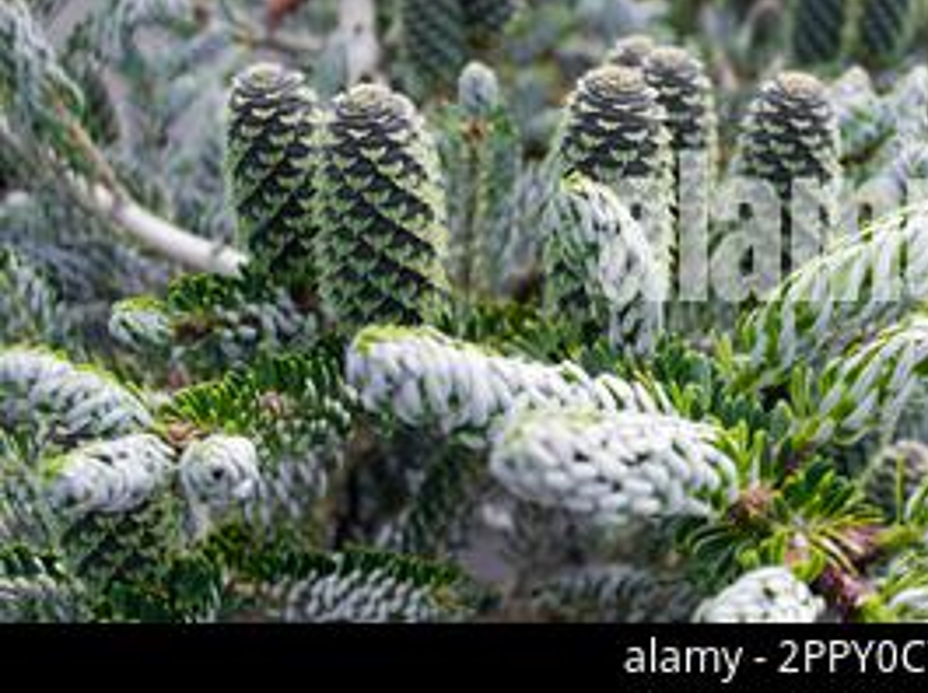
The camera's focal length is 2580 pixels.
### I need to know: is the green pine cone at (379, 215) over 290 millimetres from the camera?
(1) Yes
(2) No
(1)

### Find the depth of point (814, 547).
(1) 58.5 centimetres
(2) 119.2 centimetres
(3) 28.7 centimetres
(1)

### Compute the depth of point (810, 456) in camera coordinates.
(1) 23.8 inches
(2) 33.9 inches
(1)

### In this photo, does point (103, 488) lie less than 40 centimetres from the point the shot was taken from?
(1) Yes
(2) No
(2)

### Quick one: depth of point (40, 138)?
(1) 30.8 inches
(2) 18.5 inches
(1)

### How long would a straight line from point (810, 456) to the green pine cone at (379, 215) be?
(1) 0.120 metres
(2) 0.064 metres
(1)

